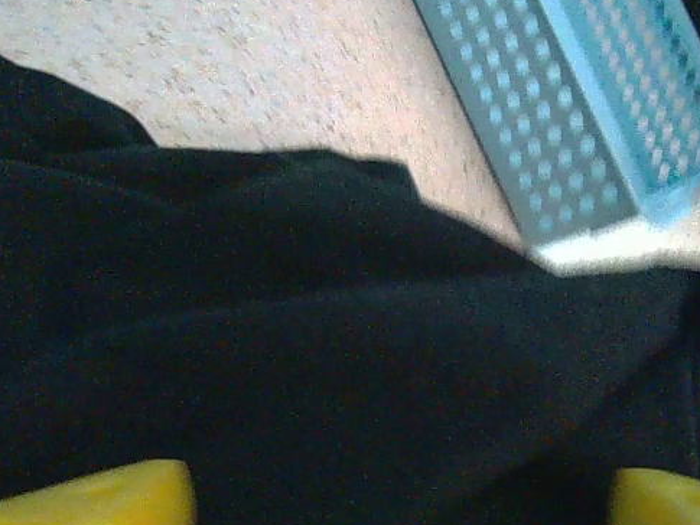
Q: what's the forward distance to the cloth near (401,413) from the fingertips along the gripper's axis
A. 1.0 inches
B. 3.5 inches
C. 0.6 inches
D. 1.9 inches
A: C. 0.6 inches
